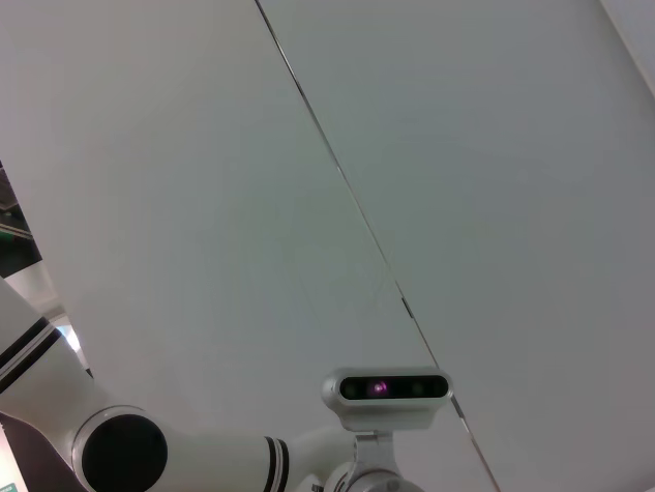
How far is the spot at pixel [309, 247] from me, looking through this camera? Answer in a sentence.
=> Looking through the camera, the spot at pixel [309, 247] is about 72.6 cm away.
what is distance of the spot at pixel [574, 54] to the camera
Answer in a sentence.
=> Relative to the camera, the spot at pixel [574, 54] sits at a depth of 73.4 cm.
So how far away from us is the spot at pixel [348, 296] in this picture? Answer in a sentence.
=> The spot at pixel [348, 296] appears at a camera distance of 72.1 cm.
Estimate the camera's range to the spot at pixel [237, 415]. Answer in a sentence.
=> Relative to the camera, the spot at pixel [237, 415] sits at a depth of 71.3 cm.
